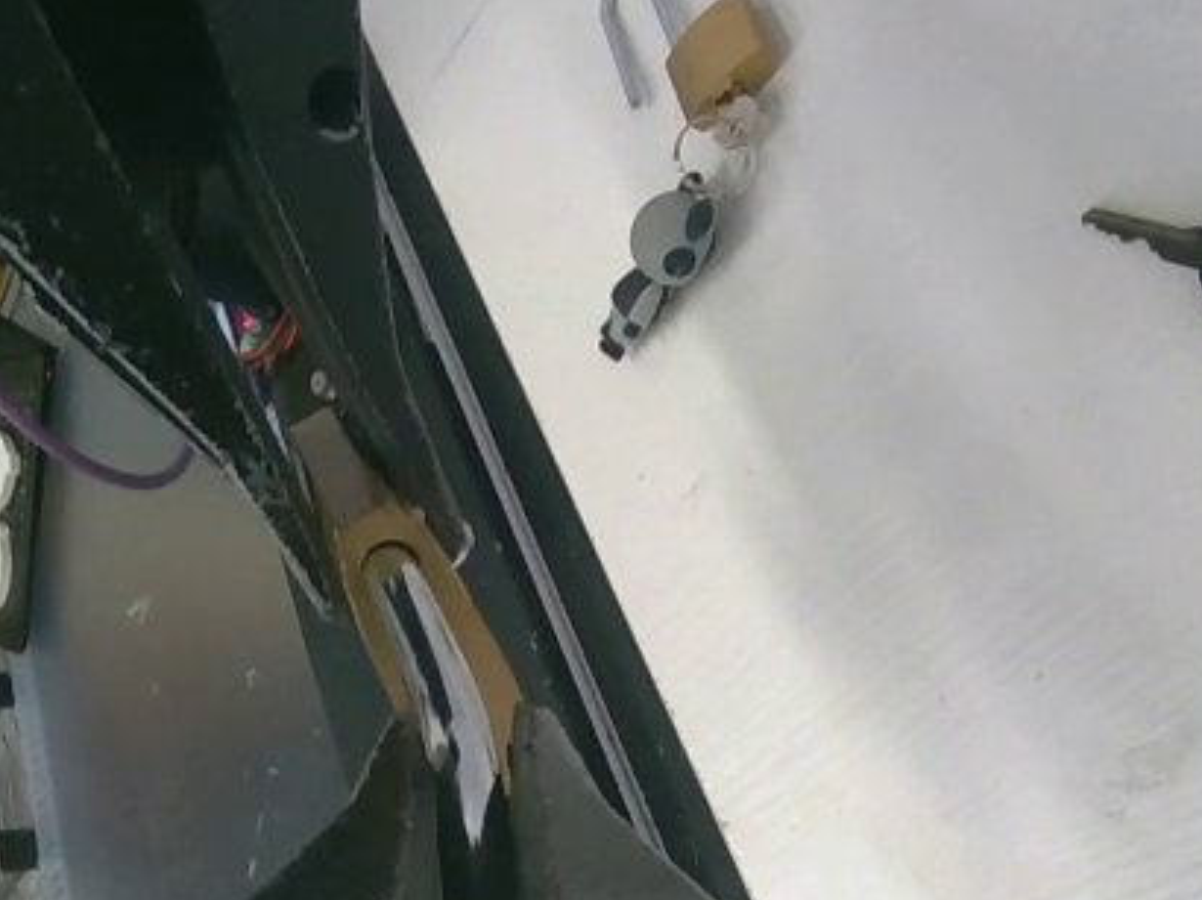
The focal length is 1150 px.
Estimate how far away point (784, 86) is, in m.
0.322
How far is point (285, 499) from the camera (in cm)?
16.9
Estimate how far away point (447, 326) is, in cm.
44.6
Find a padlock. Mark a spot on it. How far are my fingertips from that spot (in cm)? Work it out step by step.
Where the fingertips would meet: pixel (482, 733), depth ≈ 14.9 cm
Padlock: pixel (728, 57), depth ≈ 32.3 cm
Ahead = object depth - fingertip depth = 32.3 - 14.9 = 17.4 cm
Right of the fingertips ≈ 6.8 cm
Down from the fingertips ≈ -17.1 cm
Total distance = √(ahead² + right² + down²) = √(17.4² + 6.8² + (-17.1)²) = 25.3 cm
